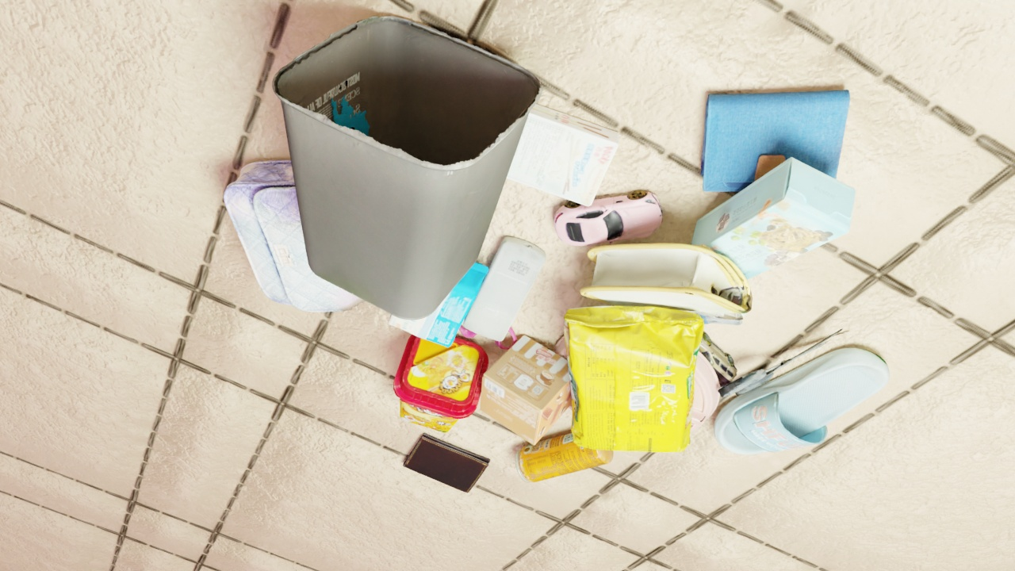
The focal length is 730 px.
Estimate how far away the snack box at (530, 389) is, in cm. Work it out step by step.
Edges: (553, 350), (504, 427)
Physical size ~ 12.1 cm
Apparent size = sqrt((553 - 504)**2 + (427 - 350)**2) = 91 px
Distance from the camera = focal length * physical size / apparent size = 730 * 12.1 / 91 = 97.1 cm
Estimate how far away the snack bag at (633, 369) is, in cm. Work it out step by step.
Edges: (633, 306), (633, 451)
Physical size ~ 17.6 cm
Apparent size = 451 - 306 = 145 px
Distance from the camera = focal length * physical size / apparent size = 730 * 17.6 / 145 = 88.6 cm
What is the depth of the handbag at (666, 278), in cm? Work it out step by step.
Edges: (588, 256), (748, 286)
Physical size ~ 18.6 cm
Apparent size = sqrt((748 - 588)**2 + (286 - 256)**2) = 163 px
Distance from the camera = focal length * physical size / apparent size = 730 * 18.6 / 163 = 83.3 cm
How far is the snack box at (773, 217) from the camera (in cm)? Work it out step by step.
Edges: (692, 242), (854, 190)
Physical size ~ 17.4 cm
Apparent size = sqrt((854 - 692)**2 + (242 - 190)**2) = 170 px
Distance from the camera = focal length * physical size / apparent size = 730 * 17.4 / 170 = 74.7 cm
